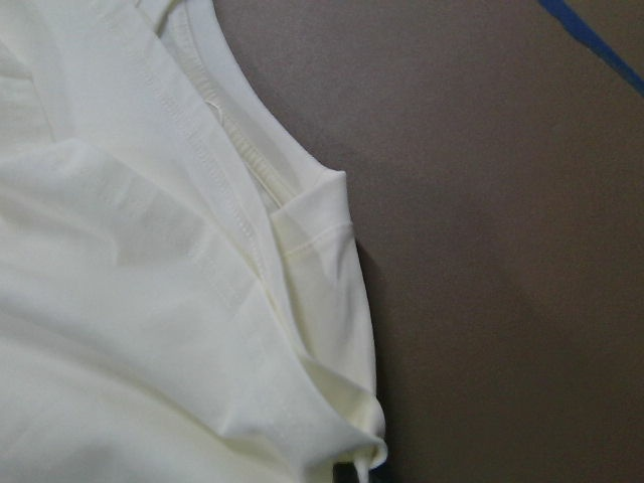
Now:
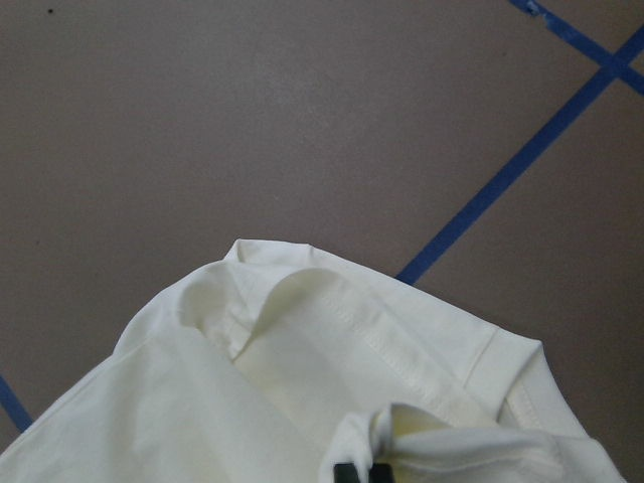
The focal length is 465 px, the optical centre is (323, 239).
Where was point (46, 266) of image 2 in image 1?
out of view
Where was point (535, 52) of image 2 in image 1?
out of view
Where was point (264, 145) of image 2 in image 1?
out of view
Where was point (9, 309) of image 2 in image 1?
out of view
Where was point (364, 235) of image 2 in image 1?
out of view
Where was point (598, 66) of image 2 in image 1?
out of view
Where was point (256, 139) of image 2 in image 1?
out of view
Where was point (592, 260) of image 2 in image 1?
out of view
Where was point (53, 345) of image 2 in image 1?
out of view
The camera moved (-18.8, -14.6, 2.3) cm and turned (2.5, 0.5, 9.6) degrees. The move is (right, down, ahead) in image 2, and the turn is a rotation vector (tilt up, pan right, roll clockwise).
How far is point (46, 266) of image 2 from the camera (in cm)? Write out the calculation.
In image 1: out of view, so can't triangulate
Estimated depth ≈ 30.1 cm
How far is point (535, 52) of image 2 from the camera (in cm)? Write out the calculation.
In image 1: out of view, so can't triangulate
Estimated depth ≈ 27.8 cm
